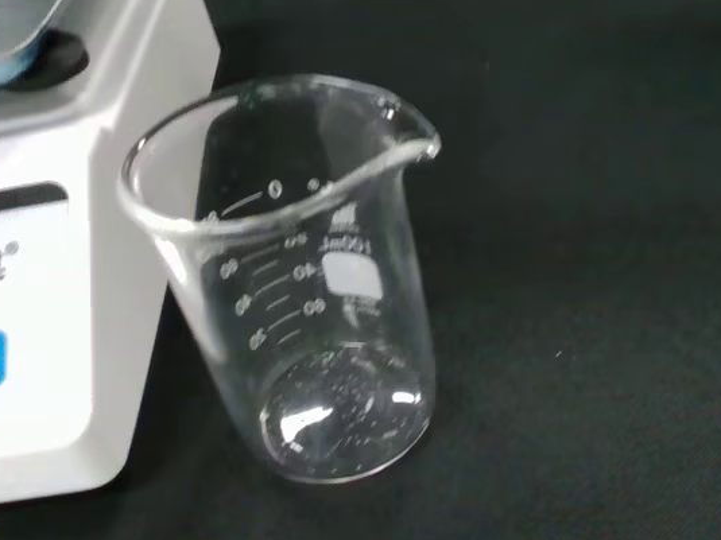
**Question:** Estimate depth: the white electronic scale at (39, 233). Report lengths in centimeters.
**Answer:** 19.8

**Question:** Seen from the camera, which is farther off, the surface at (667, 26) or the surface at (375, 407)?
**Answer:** surface at (667, 26)

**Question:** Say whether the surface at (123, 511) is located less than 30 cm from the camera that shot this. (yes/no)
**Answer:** Yes

